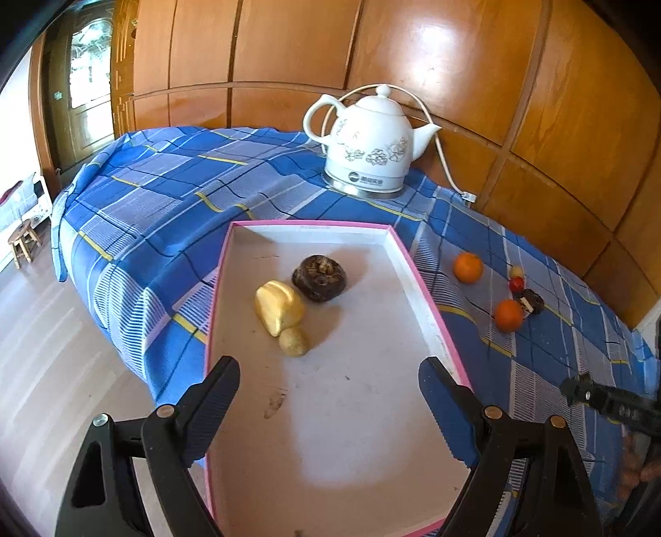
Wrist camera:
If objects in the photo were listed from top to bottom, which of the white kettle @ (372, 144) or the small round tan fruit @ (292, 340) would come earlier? the white kettle
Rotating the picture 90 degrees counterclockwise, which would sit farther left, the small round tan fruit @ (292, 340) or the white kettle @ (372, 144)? the white kettle
